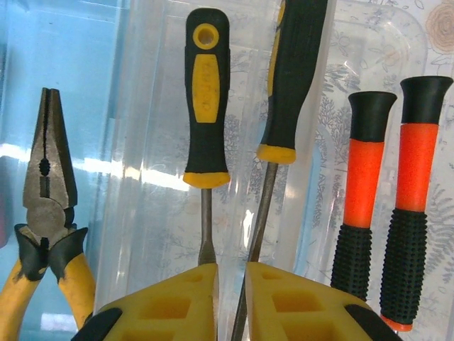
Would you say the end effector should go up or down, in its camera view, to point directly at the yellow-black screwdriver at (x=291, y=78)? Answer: Up in the wrist-cam view.
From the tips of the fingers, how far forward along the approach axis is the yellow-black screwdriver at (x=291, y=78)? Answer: 0.029 m in the pointing direction.
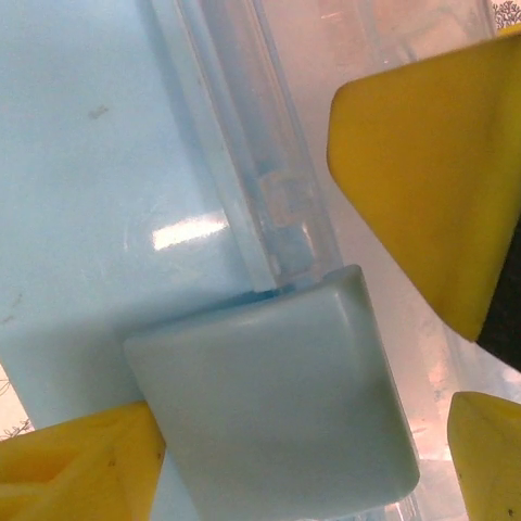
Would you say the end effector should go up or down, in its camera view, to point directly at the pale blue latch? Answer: Up in the wrist-cam view.
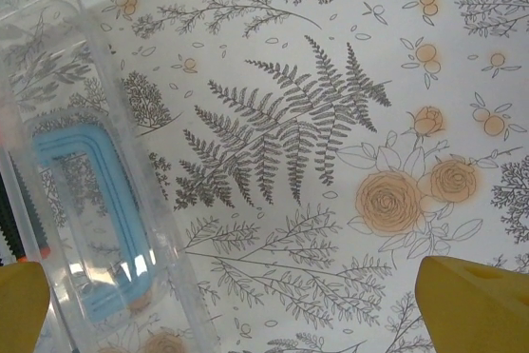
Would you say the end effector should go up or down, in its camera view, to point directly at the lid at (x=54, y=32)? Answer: Up in the wrist-cam view.
